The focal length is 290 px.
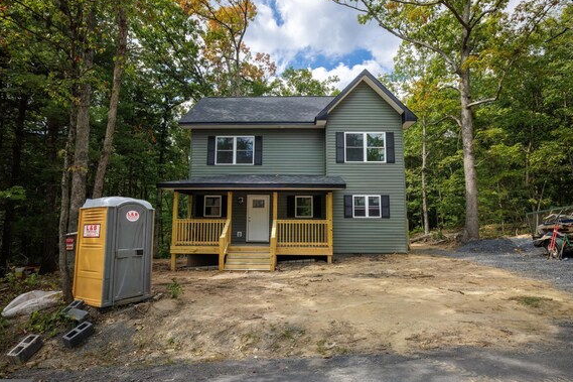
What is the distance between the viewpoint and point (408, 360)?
125 inches

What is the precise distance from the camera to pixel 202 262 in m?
11.6

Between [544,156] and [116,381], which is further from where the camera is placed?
[544,156]

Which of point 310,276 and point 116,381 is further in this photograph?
point 310,276

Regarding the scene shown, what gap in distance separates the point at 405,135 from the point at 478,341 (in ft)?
74.7

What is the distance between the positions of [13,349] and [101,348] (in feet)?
3.37

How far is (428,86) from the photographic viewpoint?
15.9 metres

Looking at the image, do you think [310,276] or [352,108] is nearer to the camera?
[310,276]

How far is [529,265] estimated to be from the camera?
806cm

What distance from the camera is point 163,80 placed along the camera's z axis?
1861 cm

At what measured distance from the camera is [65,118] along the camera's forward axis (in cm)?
1132

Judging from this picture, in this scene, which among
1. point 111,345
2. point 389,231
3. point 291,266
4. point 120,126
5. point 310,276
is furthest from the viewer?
point 120,126

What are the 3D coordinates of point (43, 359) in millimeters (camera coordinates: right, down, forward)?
(-3148, 2180, 3831)

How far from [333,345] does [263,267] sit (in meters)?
6.17

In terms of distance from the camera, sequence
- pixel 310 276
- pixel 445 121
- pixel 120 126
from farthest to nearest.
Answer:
pixel 445 121 → pixel 120 126 → pixel 310 276

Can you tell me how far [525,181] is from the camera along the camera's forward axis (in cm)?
1722

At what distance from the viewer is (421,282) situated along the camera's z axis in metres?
6.84

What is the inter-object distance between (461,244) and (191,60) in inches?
767

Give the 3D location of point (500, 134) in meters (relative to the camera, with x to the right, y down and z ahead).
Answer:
(12.13, -3.19, 16.66)

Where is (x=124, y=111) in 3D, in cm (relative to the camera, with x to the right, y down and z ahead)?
(-808, -397, 1457)

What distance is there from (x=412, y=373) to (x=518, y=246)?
10.9 meters

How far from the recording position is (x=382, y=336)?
3873 millimetres

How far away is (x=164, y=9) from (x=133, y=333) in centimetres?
1893
